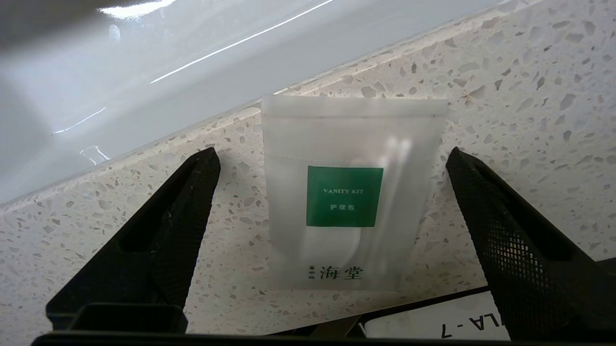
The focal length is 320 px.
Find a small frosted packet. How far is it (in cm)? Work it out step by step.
Position in the image: (348, 192)
Endpoints: (267, 191), (425, 195)
Span in the image = sqrt((425 - 267)^2 + (195 - 191)^2) = 158 px
Real span ≈ 6.7 cm
Depth = focal length * real span / span in the image = 320 * 6.7 / 158 = 13.6 cm
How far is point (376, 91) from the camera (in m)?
0.115
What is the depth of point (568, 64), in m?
0.108
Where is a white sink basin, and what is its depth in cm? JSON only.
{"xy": [120, 62], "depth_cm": 24.0}
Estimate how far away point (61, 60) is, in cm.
24.3
